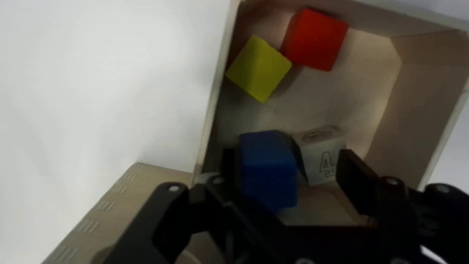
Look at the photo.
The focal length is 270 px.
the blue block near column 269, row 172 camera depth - 15.3 cm
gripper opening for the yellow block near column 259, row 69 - 3.1 cm
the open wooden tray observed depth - 15.7 cm
